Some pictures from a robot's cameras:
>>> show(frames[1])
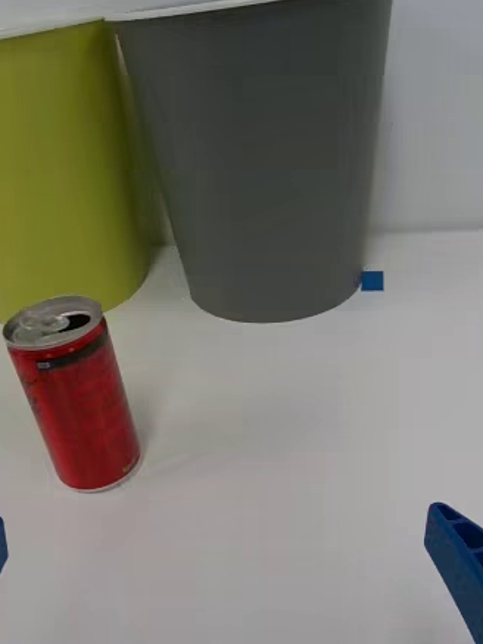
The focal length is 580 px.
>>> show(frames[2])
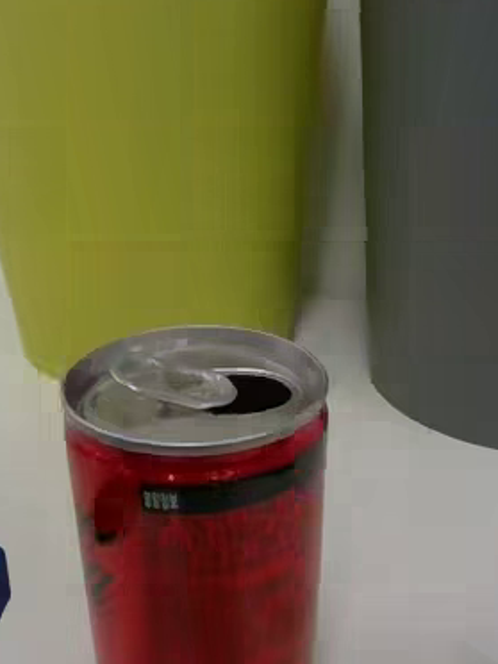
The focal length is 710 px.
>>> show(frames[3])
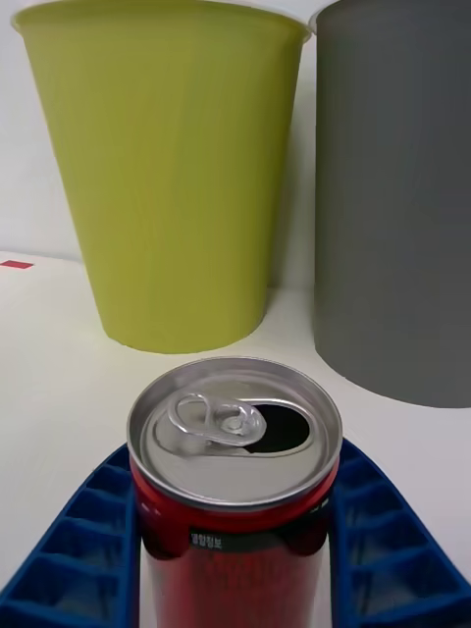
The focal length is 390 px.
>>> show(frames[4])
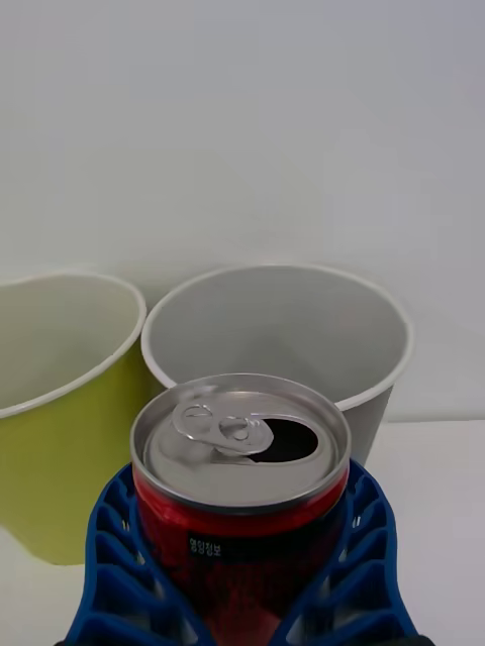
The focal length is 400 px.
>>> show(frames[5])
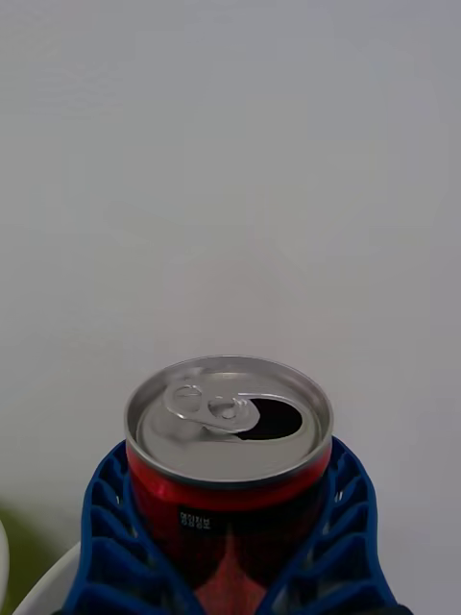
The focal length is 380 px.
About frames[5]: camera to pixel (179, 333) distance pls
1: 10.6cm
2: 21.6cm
2
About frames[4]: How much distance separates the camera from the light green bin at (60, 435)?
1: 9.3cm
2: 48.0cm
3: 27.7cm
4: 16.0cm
3
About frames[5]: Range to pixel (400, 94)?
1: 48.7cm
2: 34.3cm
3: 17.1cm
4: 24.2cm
3
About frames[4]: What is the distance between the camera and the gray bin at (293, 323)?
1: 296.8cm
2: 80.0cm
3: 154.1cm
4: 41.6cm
4
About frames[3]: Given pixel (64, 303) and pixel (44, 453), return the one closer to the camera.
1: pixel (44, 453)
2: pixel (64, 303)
1
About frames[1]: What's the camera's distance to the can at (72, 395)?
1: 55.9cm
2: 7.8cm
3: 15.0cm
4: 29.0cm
4
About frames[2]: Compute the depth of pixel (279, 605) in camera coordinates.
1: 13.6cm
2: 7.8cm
1
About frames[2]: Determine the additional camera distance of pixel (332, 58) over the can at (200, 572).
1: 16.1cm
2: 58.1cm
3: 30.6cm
3
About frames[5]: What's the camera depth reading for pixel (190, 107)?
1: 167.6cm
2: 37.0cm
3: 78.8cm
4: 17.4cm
4
